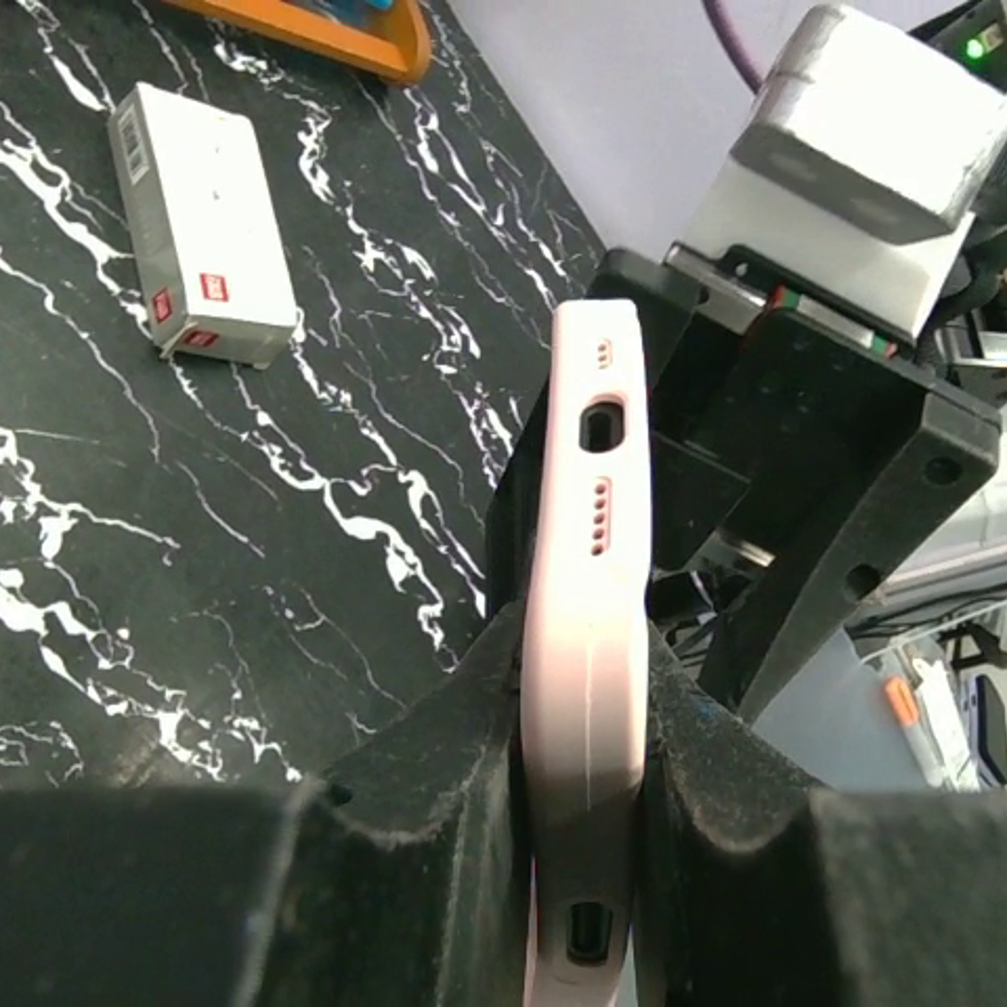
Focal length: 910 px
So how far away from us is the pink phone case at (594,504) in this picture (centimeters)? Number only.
10.3
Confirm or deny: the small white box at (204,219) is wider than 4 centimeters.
yep
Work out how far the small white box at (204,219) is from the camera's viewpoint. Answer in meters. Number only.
0.391
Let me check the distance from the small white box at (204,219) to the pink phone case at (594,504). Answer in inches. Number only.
14.0
